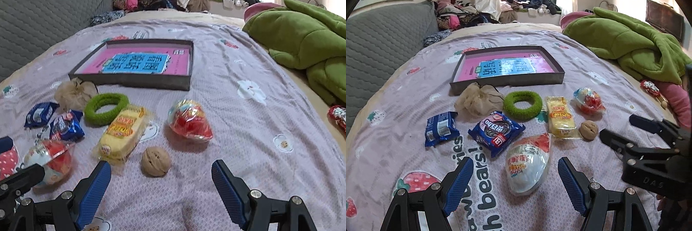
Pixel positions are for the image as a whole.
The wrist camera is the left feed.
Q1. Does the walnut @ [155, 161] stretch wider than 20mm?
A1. Yes

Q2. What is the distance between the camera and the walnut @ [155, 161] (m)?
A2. About 0.17m

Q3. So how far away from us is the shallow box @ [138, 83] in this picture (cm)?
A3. About 32cm

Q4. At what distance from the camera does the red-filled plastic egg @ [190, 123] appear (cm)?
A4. About 18cm

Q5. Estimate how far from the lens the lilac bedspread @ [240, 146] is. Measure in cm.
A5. About 19cm

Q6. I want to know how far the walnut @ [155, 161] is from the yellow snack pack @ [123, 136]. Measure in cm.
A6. About 5cm

